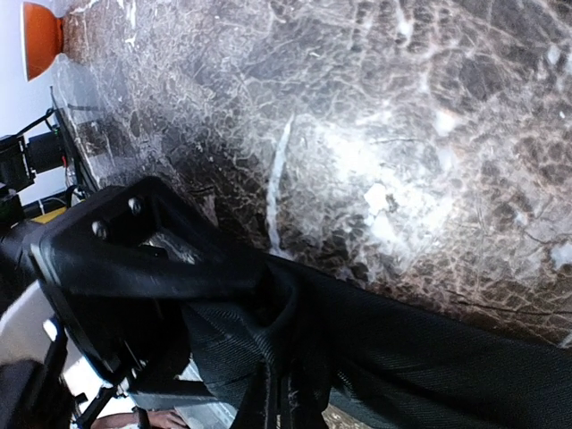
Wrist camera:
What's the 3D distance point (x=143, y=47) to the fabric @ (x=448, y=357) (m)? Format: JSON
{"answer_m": 0.177}
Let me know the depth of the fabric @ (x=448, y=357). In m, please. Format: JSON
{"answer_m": 0.064}
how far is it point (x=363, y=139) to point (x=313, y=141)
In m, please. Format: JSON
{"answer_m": 0.015}
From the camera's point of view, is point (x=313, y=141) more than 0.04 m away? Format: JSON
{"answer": true}
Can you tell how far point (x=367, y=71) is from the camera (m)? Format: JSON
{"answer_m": 0.060}
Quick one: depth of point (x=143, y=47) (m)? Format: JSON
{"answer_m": 0.129}
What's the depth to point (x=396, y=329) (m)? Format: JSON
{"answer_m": 0.074}
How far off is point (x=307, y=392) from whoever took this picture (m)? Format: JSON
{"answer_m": 0.070}
